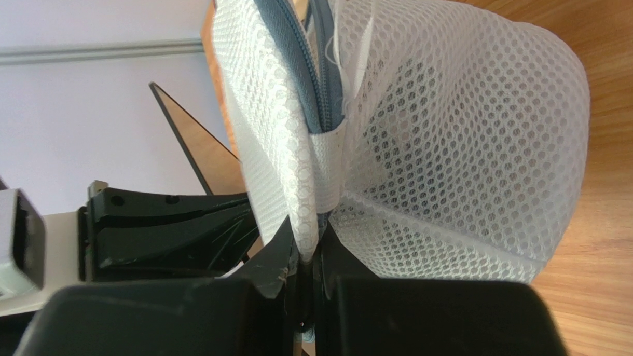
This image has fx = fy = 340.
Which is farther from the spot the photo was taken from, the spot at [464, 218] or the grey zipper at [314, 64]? The spot at [464, 218], I'd say.
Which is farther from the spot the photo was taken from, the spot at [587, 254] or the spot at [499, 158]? The spot at [587, 254], I'd say.
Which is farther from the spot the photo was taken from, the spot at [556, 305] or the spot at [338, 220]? The spot at [556, 305], I'd say.
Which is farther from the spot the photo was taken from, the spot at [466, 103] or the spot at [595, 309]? The spot at [595, 309], I'd say.
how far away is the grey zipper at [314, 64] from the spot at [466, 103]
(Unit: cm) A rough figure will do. It comes to 8 centimetres.
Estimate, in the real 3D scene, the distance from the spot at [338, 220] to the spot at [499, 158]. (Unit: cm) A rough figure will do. Close to 8 centimetres.
